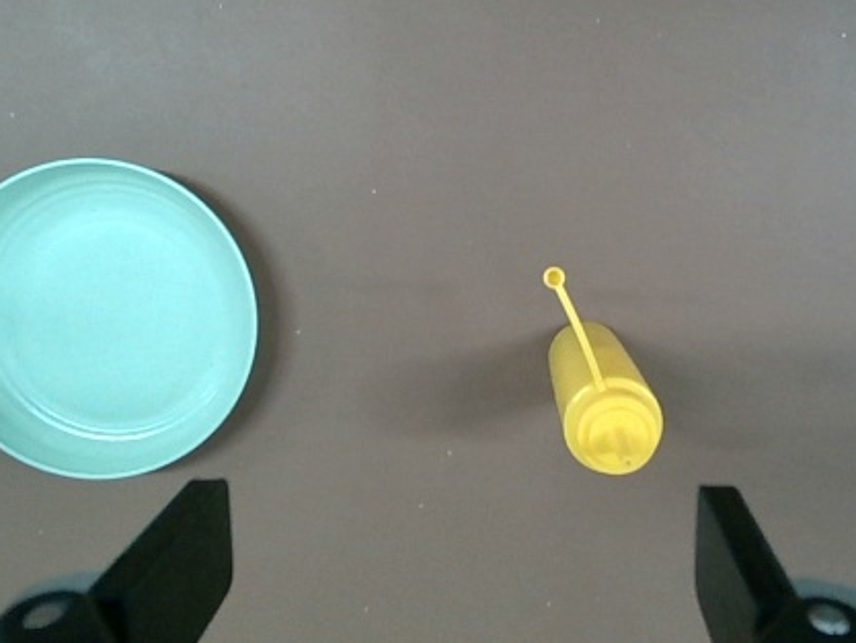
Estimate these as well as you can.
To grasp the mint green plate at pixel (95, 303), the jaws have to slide left.
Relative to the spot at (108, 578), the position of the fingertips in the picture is higher.
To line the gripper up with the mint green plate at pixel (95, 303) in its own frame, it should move 25.8 centimeters to the left and 3.7 centimeters down.
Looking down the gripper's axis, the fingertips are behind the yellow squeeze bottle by 19.8 centimeters.
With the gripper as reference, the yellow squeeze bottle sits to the right.
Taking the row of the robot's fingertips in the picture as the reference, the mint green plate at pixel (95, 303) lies above it.
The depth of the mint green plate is 50.2 centimeters.
